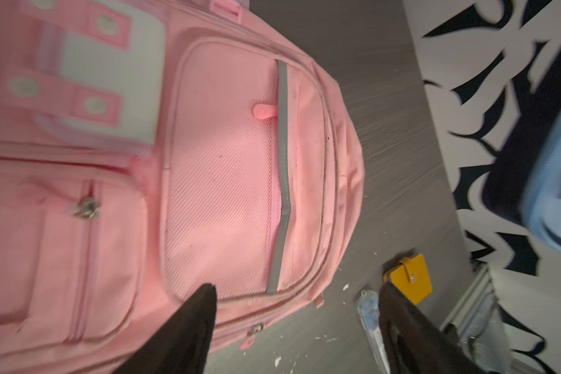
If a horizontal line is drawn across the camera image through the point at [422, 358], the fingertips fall above it.
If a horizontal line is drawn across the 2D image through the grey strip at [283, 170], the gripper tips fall below it.
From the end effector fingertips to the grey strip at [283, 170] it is 13.6 cm.
